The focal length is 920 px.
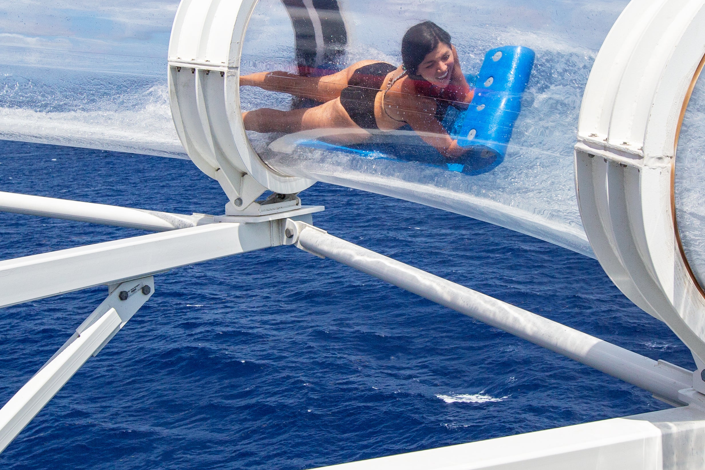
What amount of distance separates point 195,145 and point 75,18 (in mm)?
1880

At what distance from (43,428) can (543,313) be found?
16.9 meters

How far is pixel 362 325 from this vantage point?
32.3 metres

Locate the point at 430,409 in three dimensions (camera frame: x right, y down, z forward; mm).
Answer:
(2052, 4507, 24094)

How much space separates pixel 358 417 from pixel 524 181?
20277 mm

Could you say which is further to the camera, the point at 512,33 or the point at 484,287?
the point at 484,287

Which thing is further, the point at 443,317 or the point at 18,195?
the point at 443,317

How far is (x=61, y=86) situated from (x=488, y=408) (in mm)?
18490

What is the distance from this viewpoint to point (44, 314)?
3552 cm

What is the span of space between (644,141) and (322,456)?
65.3ft

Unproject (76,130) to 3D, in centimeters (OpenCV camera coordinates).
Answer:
(-213, -81, 728)

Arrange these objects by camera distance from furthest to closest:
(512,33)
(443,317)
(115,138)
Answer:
(443,317) → (115,138) → (512,33)

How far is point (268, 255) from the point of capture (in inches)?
1745

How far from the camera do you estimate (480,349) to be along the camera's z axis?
28.9m

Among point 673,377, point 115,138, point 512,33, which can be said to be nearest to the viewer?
point 673,377

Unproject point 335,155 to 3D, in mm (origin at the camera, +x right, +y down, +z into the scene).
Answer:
(-102, -501, 5793)

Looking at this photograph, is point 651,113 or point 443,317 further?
point 443,317

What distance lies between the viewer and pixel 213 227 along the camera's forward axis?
6.08 m

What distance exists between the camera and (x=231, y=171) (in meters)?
6.19

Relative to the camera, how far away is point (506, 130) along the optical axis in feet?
14.3

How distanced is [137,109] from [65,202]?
3.26ft

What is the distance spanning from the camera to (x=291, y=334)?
104 feet

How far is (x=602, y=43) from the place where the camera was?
3265 mm
